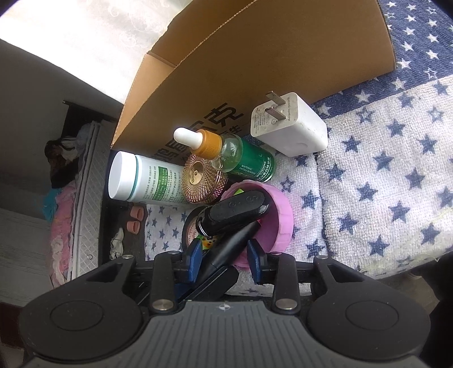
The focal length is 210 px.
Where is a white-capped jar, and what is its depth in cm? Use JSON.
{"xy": [137, 178], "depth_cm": 19.0}
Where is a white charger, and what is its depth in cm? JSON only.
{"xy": [285, 123], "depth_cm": 12.4}
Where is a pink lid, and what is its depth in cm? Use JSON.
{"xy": [274, 235], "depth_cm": 15.1}
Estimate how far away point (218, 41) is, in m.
0.11
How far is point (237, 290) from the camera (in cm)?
18.6
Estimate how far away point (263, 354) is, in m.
0.04
